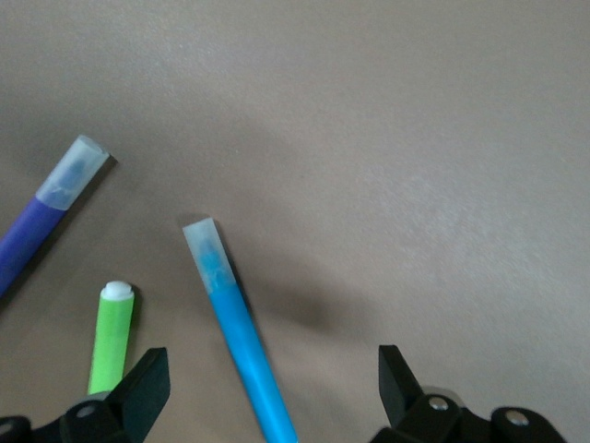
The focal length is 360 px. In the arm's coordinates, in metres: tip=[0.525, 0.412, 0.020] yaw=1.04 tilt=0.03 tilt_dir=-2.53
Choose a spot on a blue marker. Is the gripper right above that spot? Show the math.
Blue marker: at (238, 329)
Spot straight below the gripper: (277, 334)
Gap right in the picture ≈ -0.018 m
Gap up in the picture ≈ 0.007 m
Picture right, in the arm's axes = (cos(yaw), sin(yaw)) = (cos(1.04), sin(1.04)) = (0.506, 0.862)
Picture up, in the arm's axes = (-sin(yaw), cos(yaw)) = (-0.862, 0.506)
Move = gap right · picture right + gap up · picture up = -0.018 · (0.506, 0.862) + 0.007 · (-0.862, 0.506) = (-0.015, -0.012) m
Target = tip + move = (0.525, 0.412) + (-0.015, -0.012) = (0.510, 0.400) m
Length of the move = √((-0.015)² + (-0.012)²) = 0.019 m
Lined up (within 0.02 m)? 0.019 < 0.02, so yes
